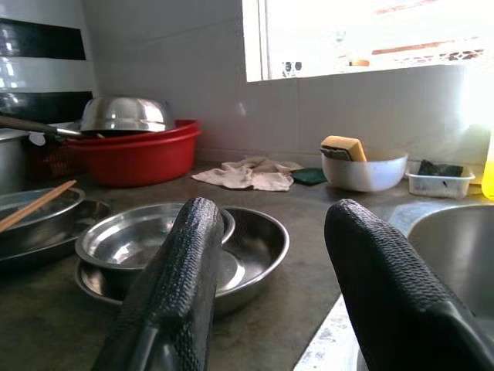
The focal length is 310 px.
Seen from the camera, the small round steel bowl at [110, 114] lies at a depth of 63.5 cm.
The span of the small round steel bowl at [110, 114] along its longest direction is 18.0 cm.
